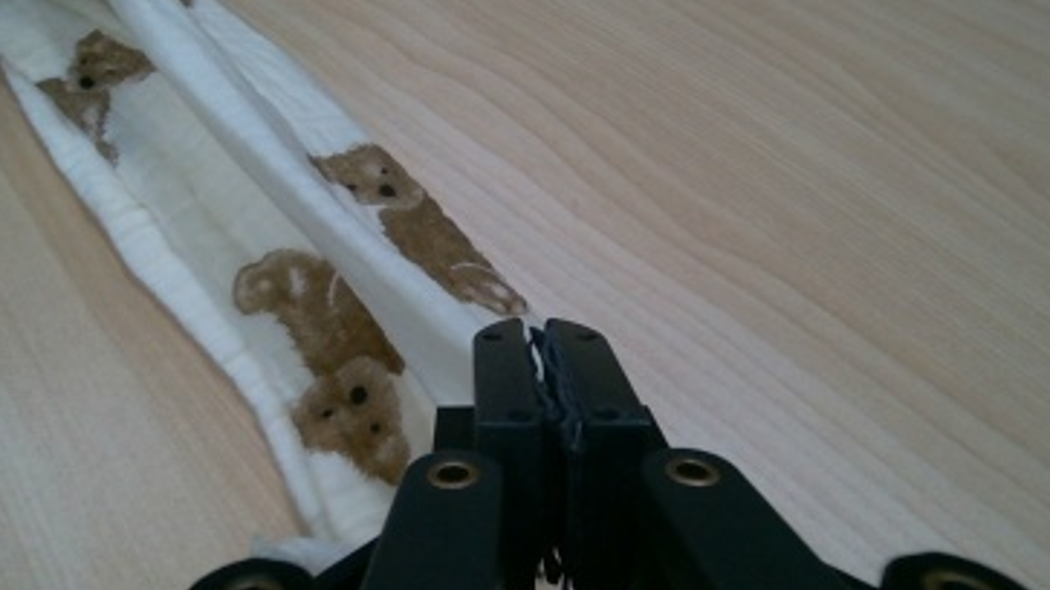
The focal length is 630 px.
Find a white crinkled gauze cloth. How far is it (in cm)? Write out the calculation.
Position in the image: (282, 232)
Opposite edges: (145, 282), (363, 130)
Size in the image = √((363 − 145)² + (282 − 130)²) = 266 px
Actual size ≈ 8.8 cm
Depth = focal length × actual size / size in the image = 630 × 8.8 / 266 = 20.8 cm
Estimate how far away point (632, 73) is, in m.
0.25
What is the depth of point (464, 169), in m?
0.22
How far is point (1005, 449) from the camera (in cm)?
16.5
